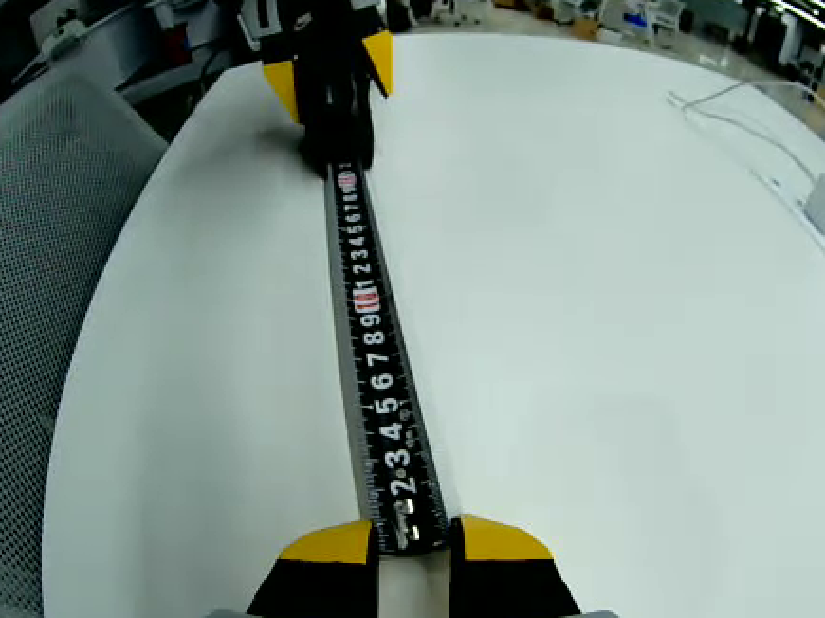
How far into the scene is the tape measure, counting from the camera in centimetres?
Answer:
13.2
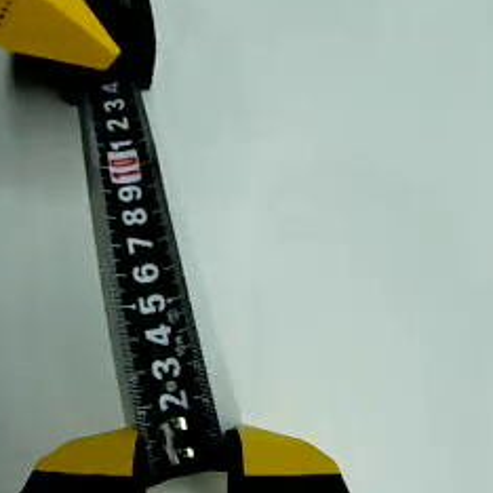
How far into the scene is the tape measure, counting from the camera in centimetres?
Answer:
11.8
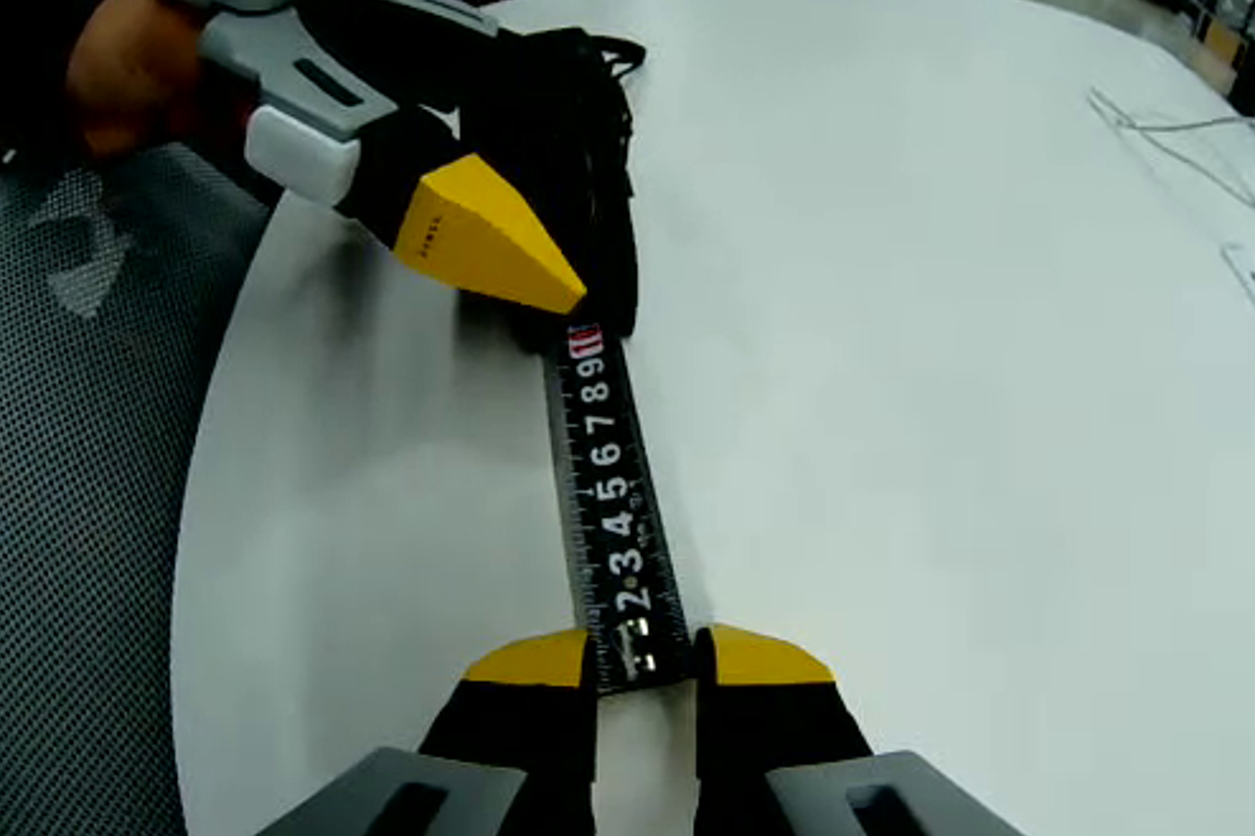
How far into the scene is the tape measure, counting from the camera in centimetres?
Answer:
10.9
